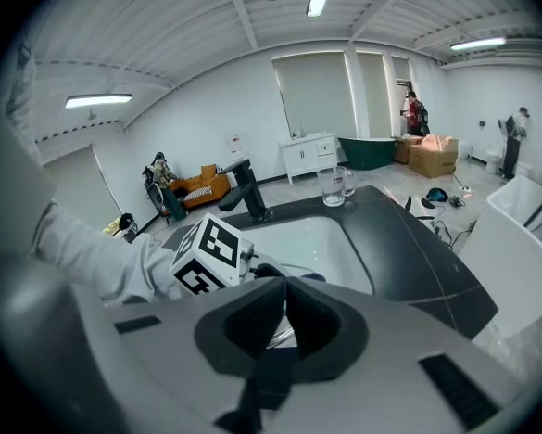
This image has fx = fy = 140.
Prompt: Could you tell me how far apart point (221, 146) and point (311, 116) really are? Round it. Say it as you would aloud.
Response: seven feet

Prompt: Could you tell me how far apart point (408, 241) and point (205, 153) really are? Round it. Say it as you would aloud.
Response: eleven feet

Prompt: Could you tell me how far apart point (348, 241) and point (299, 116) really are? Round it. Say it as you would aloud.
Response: ten feet

